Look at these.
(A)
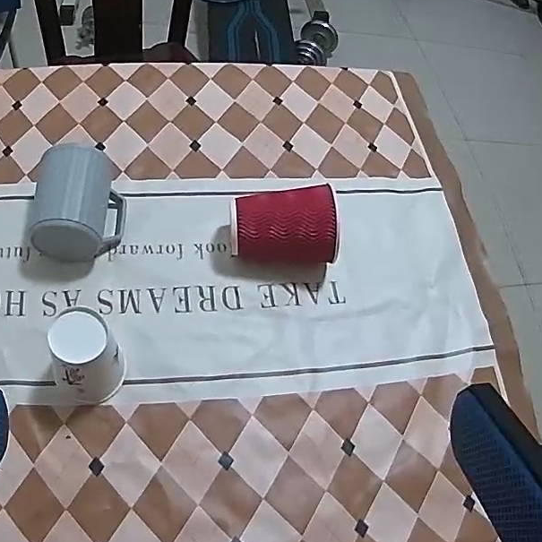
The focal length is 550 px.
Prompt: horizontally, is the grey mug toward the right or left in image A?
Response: Left

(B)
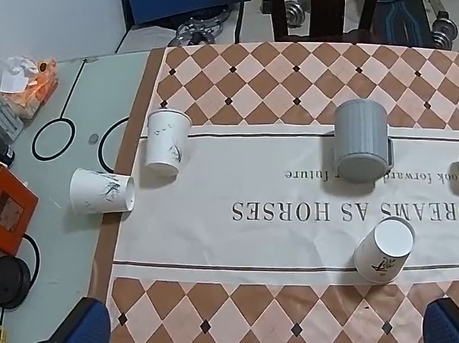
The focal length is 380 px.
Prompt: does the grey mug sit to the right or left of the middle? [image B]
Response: Right

